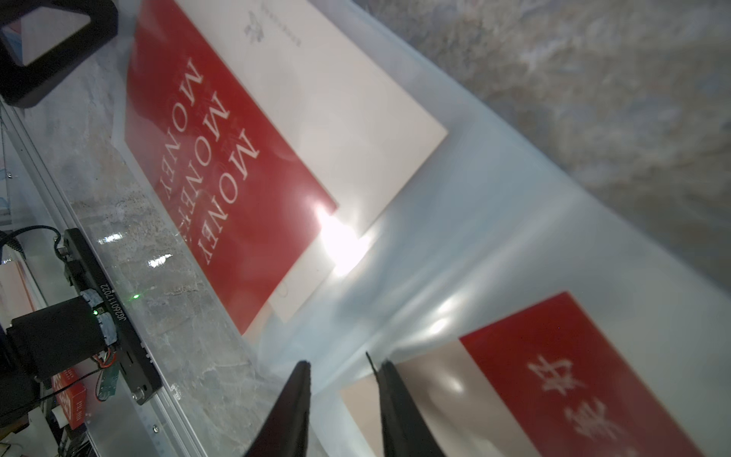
sideways and up-down gripper shift to the red card at [240, 192]:
5cm to the left and 5cm up
TCP approach distance the red card at [240, 192]:
5cm
